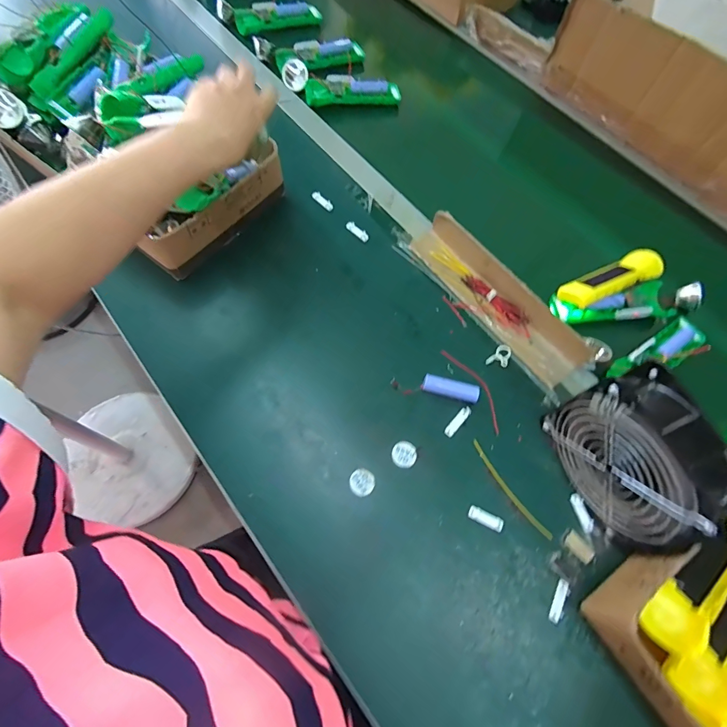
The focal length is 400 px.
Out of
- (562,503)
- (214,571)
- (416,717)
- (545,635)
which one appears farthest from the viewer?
(562,503)

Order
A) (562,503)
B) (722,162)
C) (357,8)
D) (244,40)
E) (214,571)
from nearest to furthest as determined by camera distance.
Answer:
1. (214,571)
2. (562,503)
3. (722,162)
4. (244,40)
5. (357,8)

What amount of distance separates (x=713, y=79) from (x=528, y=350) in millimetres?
512

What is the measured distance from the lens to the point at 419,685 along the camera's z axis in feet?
1.217

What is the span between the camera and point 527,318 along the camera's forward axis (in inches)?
20.51

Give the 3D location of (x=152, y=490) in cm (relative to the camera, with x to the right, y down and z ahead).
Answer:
(-57.5, 34.6, 109.1)

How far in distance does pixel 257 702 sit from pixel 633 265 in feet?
2.126

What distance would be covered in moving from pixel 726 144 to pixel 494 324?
1.621 feet

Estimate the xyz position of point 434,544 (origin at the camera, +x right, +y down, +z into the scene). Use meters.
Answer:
(0.075, 0.192, 0.424)

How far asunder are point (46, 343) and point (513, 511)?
145.1 cm

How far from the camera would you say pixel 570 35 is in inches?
27.59

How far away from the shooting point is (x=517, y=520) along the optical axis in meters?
0.437

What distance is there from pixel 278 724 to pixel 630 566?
0.362 meters

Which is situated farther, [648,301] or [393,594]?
[648,301]

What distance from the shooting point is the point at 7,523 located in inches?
8.11

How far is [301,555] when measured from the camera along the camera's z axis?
0.414 m

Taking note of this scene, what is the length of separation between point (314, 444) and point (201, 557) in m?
0.167

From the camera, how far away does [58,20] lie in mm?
561

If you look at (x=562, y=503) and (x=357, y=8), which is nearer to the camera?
(x=562, y=503)

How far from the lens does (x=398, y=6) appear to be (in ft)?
3.202

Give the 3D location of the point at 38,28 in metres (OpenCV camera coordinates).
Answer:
(-0.438, -0.452, 0.540)

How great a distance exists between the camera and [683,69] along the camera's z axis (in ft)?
2.016

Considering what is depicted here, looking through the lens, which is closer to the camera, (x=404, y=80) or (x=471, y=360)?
(x=471, y=360)
